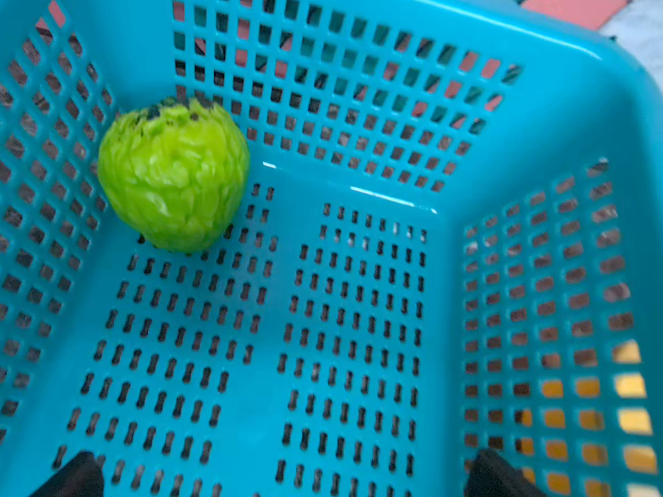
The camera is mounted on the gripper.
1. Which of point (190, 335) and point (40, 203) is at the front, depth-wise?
Point (40, 203), I think.
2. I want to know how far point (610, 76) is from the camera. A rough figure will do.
177 millimetres.
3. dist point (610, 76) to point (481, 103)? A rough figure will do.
Just about 49 millimetres.
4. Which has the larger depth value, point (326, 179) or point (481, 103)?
Point (326, 179) sits farther back.
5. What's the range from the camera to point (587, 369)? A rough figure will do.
Approximately 155 millimetres.
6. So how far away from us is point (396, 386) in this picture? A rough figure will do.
Depth: 206 millimetres.
